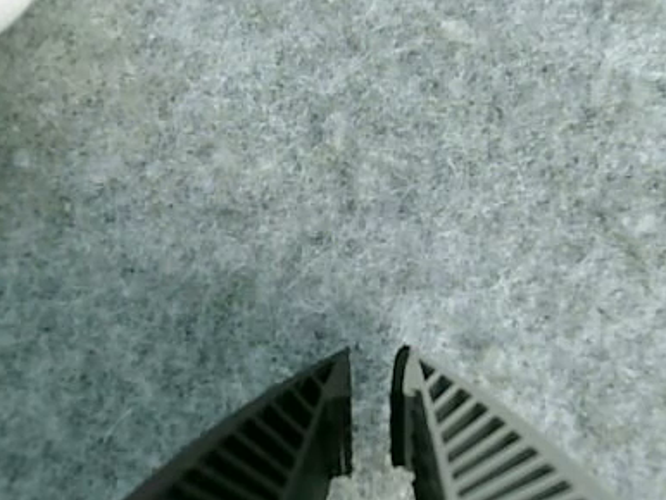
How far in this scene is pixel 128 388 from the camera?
0.143 meters

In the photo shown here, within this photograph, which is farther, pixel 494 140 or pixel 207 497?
pixel 494 140

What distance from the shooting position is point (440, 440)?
0.103m

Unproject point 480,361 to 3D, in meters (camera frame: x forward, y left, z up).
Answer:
(0.141, -0.027, -0.020)

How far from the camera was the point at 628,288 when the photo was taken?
141 mm

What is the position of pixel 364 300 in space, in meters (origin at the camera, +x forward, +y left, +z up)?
(0.143, -0.006, -0.009)

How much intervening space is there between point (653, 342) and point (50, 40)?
12.3 centimetres

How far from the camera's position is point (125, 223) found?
0.145 m

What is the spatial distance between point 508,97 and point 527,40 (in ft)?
0.037

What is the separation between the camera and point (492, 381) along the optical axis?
14.1 cm

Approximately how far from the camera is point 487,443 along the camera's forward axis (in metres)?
0.101

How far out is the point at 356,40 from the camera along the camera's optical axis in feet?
0.481

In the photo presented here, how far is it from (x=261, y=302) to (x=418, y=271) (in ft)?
0.096

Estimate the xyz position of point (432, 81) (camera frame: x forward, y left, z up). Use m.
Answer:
(0.145, -0.019, 0.031)

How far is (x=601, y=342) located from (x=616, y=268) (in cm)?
1.4

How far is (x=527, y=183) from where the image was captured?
0.470 ft

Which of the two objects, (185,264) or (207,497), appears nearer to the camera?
(207,497)

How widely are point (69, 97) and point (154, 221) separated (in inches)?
1.08

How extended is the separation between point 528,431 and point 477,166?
2.26 inches

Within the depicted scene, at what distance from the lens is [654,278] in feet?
0.461
